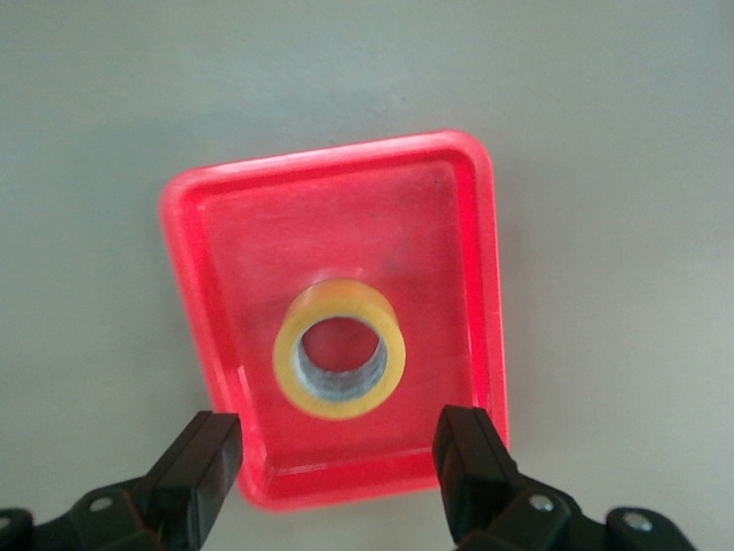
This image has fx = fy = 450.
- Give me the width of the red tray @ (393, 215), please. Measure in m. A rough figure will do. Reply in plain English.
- It measures about 0.26 m.
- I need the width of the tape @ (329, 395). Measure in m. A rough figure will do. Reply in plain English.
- roughly 0.11 m
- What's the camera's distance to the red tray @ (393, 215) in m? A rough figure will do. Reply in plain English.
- The red tray @ (393, 215) sits about 0.38 m away.
